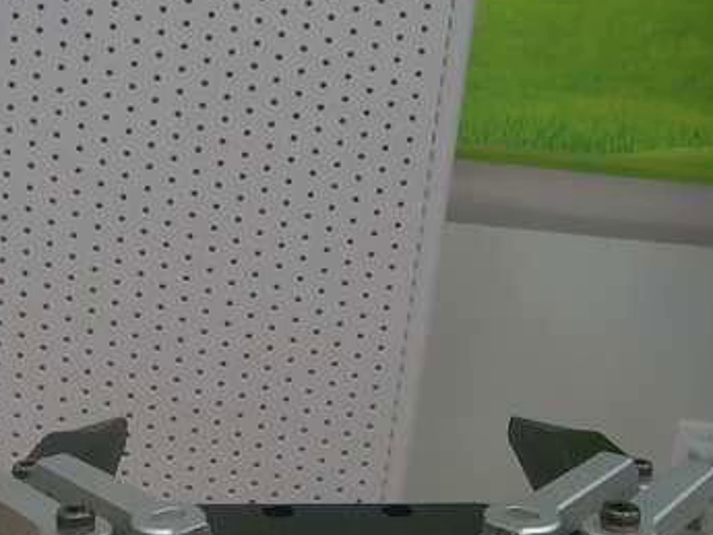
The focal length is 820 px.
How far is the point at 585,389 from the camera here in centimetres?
121.4

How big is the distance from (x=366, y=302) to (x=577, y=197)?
610mm

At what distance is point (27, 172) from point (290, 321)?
0.733ft

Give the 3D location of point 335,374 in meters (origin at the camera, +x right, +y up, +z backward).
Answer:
(-0.017, -0.083, -0.638)

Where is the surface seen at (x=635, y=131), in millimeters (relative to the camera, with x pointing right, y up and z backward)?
(376, 186, -1141)

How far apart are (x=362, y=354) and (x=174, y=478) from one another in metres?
0.178

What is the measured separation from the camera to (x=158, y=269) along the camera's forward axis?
23.61 inches

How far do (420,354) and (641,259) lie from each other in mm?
625

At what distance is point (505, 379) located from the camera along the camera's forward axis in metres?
1.194

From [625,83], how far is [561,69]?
9.1 centimetres

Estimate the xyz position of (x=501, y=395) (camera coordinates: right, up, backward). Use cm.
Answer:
(20.5, -18.3, -119.9)

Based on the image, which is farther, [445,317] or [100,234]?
[445,317]

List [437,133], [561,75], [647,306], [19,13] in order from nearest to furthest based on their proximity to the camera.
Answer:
[19,13] → [437,133] → [561,75] → [647,306]

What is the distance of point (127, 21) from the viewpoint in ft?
1.833

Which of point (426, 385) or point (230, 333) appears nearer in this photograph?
point (230, 333)

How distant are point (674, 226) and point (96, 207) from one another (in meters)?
0.868

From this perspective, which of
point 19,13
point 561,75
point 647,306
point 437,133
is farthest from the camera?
point 647,306

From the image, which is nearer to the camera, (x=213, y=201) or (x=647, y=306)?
(x=213, y=201)

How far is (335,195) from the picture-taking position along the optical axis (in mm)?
608

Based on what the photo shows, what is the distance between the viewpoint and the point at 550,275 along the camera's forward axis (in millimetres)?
1169

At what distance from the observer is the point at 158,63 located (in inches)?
22.37

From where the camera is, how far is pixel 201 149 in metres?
0.586

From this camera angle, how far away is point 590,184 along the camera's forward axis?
3.768 ft
